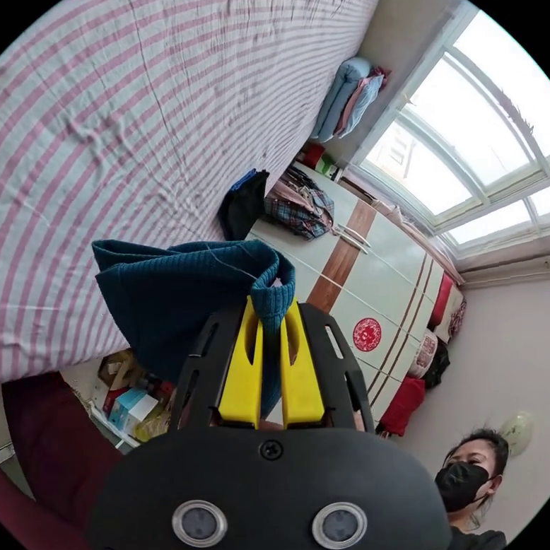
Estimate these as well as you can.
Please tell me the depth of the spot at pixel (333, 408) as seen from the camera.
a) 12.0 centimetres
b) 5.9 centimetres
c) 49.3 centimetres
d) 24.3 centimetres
b
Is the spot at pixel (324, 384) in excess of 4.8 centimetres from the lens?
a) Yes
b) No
a
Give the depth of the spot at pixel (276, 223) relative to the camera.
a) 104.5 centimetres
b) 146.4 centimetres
b
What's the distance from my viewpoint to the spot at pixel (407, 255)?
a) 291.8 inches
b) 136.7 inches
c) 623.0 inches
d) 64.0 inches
d
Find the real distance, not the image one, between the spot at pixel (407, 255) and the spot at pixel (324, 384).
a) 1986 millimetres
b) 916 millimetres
a
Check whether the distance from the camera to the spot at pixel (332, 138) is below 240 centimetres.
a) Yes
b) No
a
